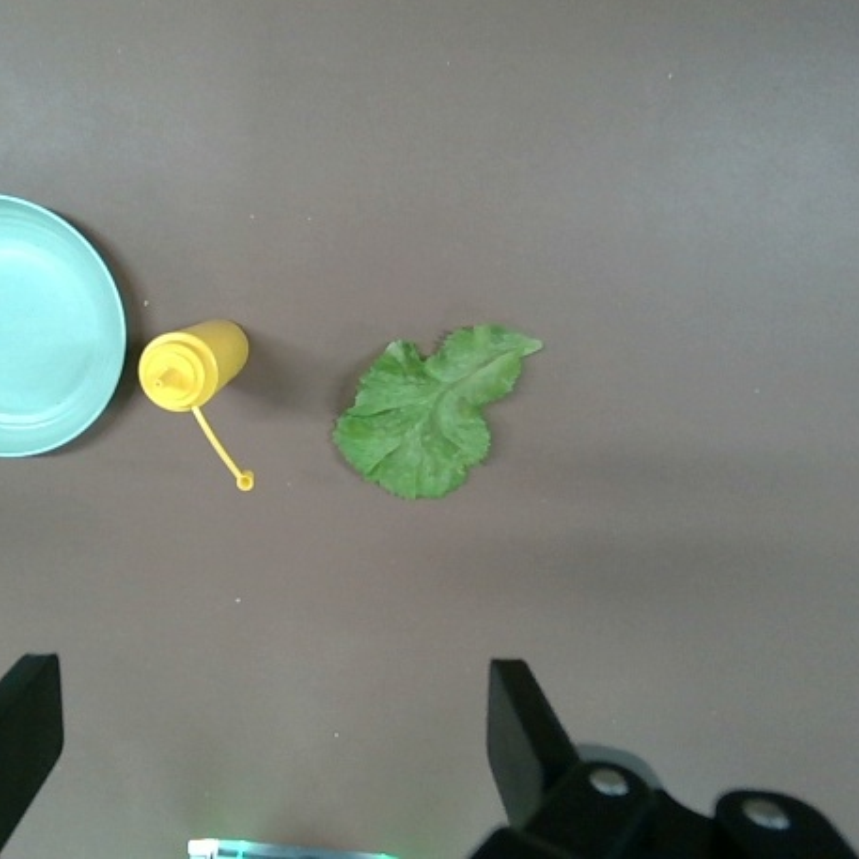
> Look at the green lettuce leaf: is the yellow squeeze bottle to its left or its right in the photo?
left
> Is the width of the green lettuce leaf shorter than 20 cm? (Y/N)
Y
